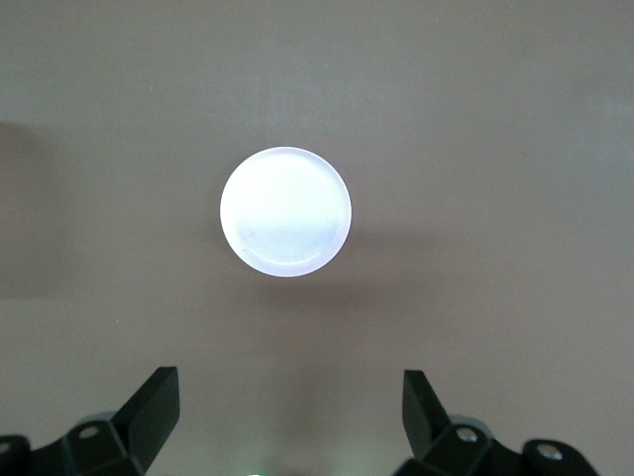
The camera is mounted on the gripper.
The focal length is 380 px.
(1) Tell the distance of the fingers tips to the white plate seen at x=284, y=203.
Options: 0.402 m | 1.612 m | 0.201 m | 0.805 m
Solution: 0.402 m
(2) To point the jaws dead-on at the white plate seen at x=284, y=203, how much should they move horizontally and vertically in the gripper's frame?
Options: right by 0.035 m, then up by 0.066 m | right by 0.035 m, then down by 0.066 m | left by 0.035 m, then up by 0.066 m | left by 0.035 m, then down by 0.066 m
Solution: left by 0.035 m, then up by 0.066 m
